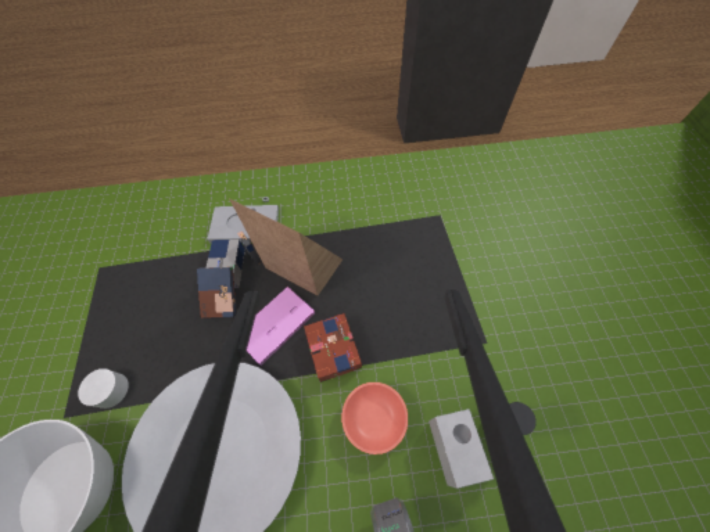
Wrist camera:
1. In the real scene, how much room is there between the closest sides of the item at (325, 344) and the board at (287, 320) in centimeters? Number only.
1.2
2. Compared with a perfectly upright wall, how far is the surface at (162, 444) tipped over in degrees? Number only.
68
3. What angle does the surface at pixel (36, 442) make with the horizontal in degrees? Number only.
73
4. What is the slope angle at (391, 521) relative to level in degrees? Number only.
45
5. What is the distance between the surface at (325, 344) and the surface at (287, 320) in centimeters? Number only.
7.2
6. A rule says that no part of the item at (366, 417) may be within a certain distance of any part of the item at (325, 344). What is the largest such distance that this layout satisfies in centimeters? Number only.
2.4
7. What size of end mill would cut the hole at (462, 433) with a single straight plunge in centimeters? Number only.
2.0
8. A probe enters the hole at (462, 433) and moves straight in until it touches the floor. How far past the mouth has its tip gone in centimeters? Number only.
1.2
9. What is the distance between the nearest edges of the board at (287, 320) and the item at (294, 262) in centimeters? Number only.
1.3
